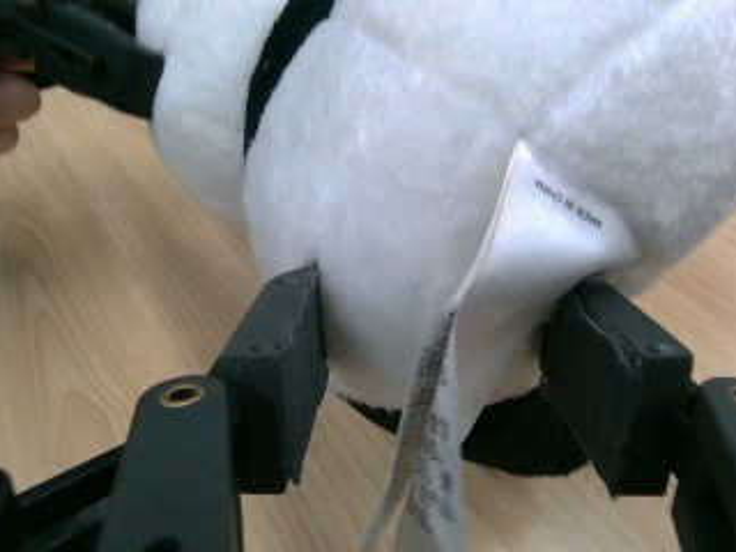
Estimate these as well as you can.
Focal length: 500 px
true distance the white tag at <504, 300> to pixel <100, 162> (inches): 14
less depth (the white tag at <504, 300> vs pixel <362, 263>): white tag at <504, 300>
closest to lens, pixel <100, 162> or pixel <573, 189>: pixel <573, 189>
